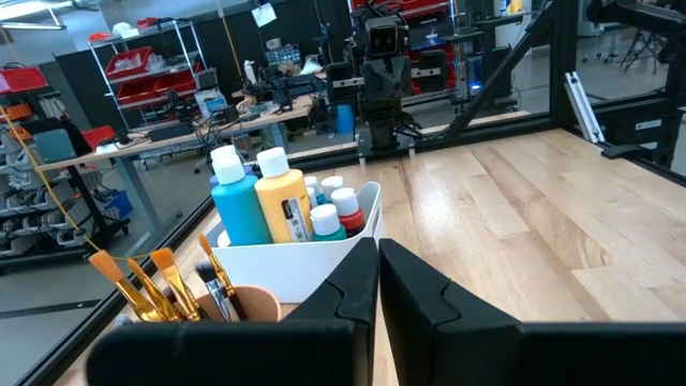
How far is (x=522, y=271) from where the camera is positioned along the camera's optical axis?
35.3cm

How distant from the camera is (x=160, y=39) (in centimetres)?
442.5

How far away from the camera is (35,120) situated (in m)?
2.214

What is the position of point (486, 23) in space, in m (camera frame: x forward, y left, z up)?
(3.472, -1.413, 1.744)

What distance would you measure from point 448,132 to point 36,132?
8.617 feet

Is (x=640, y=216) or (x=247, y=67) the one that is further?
(x=247, y=67)

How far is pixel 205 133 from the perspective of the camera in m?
2.130

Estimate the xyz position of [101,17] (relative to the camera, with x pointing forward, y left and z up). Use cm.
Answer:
(440.8, 314.0, 229.0)

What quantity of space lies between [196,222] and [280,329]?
67.1 centimetres

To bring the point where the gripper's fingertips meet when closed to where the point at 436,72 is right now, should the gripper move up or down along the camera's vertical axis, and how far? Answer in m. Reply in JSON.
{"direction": "up", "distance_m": 0.224}

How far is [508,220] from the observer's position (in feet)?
1.457

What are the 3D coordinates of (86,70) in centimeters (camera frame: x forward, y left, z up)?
(443.6, 335.4, 162.6)

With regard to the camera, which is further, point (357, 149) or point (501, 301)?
point (357, 149)

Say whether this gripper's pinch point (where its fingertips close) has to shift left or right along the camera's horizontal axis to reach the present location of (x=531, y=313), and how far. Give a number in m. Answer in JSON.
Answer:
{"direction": "right", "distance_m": 0.153}

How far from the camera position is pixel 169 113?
7.505ft

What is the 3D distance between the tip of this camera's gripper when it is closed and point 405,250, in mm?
18

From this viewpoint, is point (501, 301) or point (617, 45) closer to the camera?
point (501, 301)

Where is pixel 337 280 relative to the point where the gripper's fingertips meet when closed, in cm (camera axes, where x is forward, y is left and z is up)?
(-3.4, 1.2, 0.1)

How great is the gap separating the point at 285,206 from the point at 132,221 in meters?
3.301

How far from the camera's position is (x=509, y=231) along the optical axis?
0.422 meters

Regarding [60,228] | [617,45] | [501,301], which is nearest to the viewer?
[501,301]

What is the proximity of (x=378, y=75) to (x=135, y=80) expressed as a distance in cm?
500.1

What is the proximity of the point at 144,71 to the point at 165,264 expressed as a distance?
512.4 centimetres

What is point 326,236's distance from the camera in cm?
34.2

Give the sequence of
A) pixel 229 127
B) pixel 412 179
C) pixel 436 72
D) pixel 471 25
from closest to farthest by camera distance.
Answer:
pixel 436 72
pixel 412 179
pixel 229 127
pixel 471 25

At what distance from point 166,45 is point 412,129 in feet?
15.570

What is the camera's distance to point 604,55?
190.59 inches
